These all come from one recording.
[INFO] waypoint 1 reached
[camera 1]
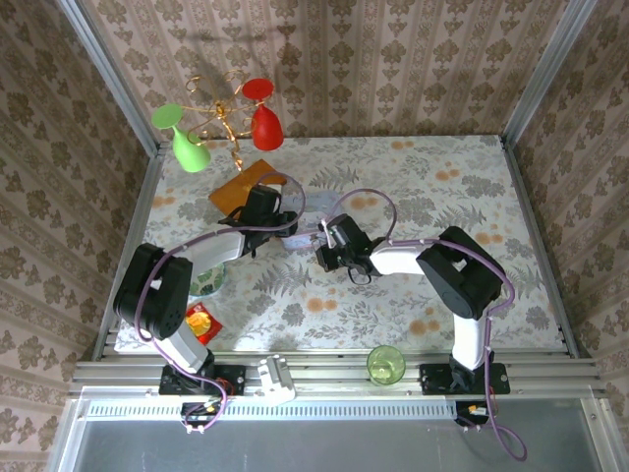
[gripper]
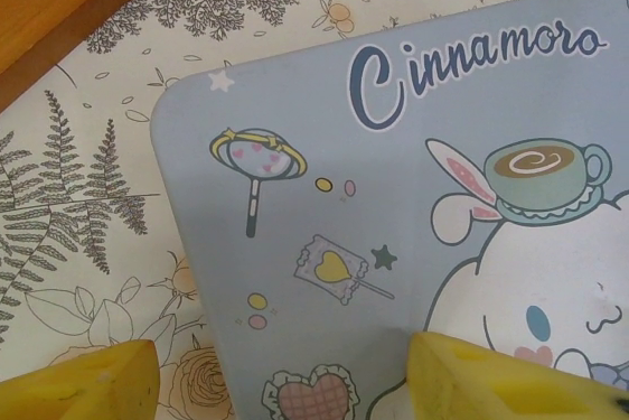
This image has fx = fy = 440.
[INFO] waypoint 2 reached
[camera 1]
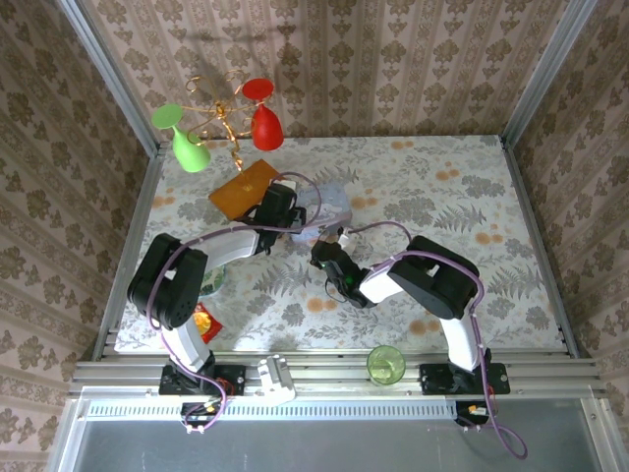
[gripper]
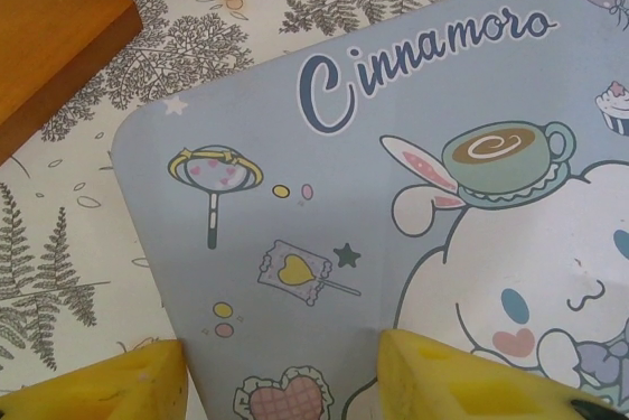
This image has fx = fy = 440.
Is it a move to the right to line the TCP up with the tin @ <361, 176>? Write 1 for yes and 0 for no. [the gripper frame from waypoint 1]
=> 1
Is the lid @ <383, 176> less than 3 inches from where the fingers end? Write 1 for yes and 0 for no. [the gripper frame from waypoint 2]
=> 1
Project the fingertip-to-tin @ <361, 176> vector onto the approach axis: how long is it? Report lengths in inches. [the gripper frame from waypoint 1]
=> That'd be 1.1 inches.
